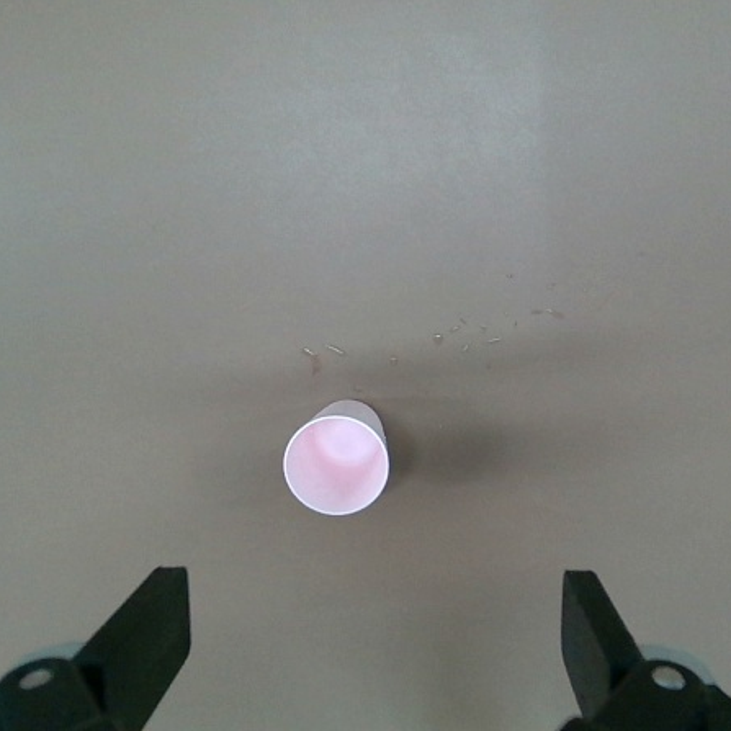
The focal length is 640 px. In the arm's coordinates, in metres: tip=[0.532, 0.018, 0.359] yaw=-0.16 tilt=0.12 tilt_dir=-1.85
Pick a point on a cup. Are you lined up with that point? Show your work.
Cup: at (337, 465)
Going straight down, the gripper lands at: (412, 328)
Error right in the image ≈ -0.065 m
Error up in the image ≈ -0.111 m
Image right, in the arm's axes = (cos(yaw), sin(yaw)) = (cos(-0.16), sin(-0.16)) = (0.987, -0.159)
Image up, in the arm's axes = (-sin(yaw), cos(yaw)) = (0.159, 0.987)
Move = error right × image right + error up × image up = -0.065 × (0.987, -0.159) + (-0.111) × (0.159, 0.987) = (-0.082, -0.099) m
Goal = tip + move = (0.532, 0.018) + (-0.082, -0.099) = (0.450, -0.081) m
Length of the move = √((-0.082)² + (-0.099)²) = 0.129 m
Lined up (within 0.02 m)? 0.129 ≥ 0.02, so no
